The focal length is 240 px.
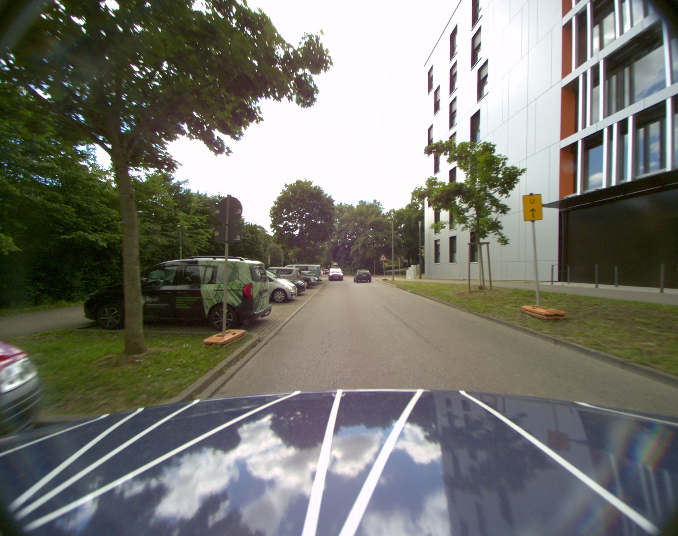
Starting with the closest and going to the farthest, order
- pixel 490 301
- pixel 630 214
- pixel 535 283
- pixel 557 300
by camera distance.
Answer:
1. pixel 557 300
2. pixel 490 301
3. pixel 630 214
4. pixel 535 283

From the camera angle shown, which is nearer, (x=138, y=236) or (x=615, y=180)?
(x=615, y=180)

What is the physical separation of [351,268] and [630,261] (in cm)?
4456

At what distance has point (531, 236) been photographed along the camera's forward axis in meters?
12.8

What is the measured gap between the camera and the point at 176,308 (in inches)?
224

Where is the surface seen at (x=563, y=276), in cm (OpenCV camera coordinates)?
(1034, 26, 1102)

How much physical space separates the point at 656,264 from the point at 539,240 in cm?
435

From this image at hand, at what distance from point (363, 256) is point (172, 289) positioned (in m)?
46.9

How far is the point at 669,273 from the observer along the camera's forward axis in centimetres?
789

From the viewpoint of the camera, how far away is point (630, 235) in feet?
28.8

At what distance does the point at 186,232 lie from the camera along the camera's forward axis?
16676 millimetres

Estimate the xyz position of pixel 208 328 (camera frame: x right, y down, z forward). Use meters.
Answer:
(-3.15, 1.38, 5.67)

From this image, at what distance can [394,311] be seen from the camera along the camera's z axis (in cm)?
842

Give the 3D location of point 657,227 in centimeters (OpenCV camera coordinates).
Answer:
(1086, -148, 814)

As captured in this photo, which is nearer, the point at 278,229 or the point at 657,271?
the point at 657,271

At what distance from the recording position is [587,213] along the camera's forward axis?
10.2 m

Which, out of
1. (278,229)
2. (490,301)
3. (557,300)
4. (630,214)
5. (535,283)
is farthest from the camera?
(278,229)

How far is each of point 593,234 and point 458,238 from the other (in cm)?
908

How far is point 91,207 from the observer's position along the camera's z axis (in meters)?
9.95

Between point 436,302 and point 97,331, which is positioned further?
point 436,302

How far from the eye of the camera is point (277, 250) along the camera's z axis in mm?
61888

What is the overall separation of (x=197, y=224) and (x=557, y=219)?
20704 millimetres

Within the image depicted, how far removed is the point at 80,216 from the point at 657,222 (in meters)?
22.1
